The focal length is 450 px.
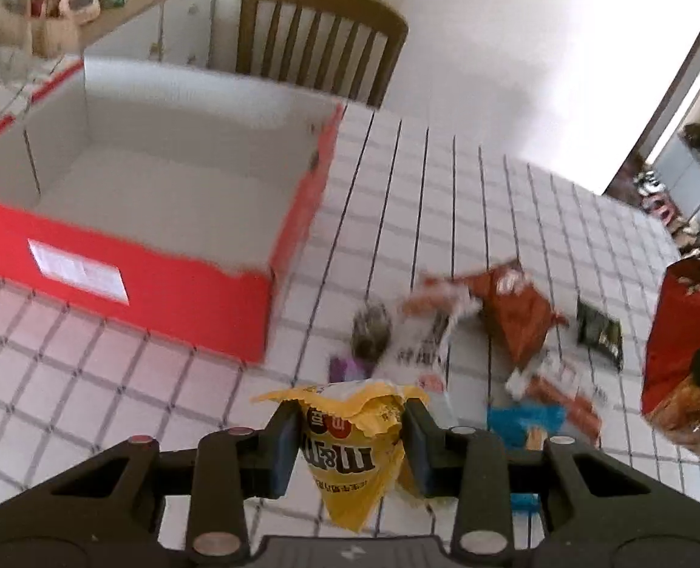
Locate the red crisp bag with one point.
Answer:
(685, 357)

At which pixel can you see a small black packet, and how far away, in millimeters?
(599, 331), 375 millimeters

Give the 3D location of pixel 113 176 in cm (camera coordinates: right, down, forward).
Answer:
(-23.4, -10.9, 39.9)

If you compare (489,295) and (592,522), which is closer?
(592,522)

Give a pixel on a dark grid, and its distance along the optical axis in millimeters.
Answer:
(417, 189), 486 millimeters

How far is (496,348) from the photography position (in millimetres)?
368

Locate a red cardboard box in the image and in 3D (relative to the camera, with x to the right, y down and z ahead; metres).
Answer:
(125, 261), at (-0.130, -0.014, 0.241)

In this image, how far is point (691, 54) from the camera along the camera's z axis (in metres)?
2.020

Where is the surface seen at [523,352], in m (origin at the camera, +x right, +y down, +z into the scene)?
(0.134, 0.053, 0.333)

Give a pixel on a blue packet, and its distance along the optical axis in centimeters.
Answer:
[523,422], 28.1 centimeters

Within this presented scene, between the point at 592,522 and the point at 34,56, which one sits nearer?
the point at 592,522

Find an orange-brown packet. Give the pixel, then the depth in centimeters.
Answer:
(517, 316), 33.9 centimeters

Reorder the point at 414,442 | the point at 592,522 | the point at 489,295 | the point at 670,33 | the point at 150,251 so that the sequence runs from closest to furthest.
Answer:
the point at 592,522
the point at 414,442
the point at 150,251
the point at 489,295
the point at 670,33

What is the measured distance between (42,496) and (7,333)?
29.5 centimetres

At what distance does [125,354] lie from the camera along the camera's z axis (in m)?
0.291

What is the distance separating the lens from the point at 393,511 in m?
0.264

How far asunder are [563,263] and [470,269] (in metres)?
0.131

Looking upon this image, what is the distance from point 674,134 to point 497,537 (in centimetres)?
320.4

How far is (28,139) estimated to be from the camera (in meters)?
0.314

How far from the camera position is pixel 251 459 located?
96mm

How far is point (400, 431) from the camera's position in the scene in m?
0.129

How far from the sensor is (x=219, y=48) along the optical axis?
3.643 feet

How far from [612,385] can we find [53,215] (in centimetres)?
54.8
